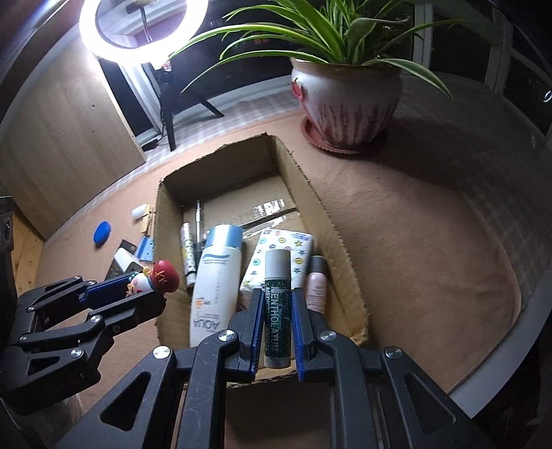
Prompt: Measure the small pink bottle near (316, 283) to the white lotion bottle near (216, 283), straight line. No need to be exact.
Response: around 9 cm

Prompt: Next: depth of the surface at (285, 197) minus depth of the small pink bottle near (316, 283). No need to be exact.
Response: around 8 cm

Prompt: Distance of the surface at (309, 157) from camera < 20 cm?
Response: nope

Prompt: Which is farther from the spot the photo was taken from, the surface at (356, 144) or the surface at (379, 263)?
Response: the surface at (356, 144)

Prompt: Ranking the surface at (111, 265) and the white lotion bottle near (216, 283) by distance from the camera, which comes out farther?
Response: the surface at (111, 265)

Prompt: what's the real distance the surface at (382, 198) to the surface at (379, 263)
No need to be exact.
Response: around 9 cm

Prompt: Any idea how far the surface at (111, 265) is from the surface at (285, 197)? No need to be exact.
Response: around 31 cm

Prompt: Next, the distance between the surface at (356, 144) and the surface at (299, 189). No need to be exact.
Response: around 14 cm

